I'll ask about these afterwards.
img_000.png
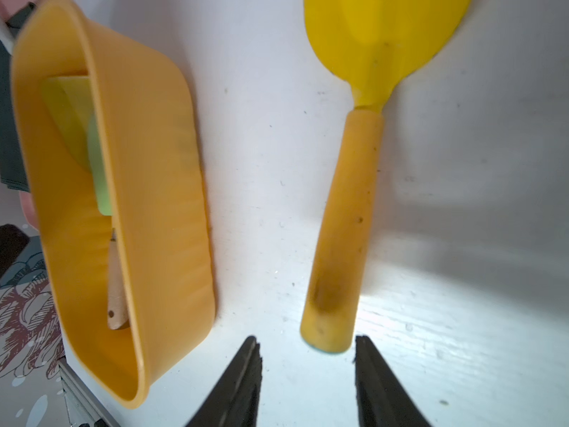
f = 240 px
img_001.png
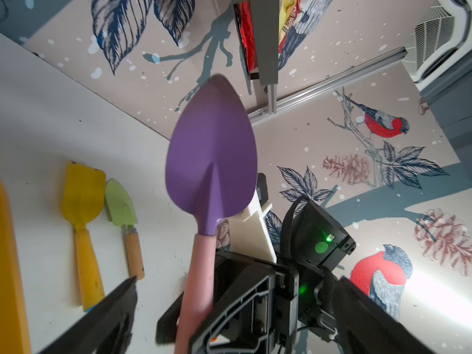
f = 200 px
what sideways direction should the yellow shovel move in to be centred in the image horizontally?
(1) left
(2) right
(2) right
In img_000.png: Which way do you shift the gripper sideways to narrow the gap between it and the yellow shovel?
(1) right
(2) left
(1) right
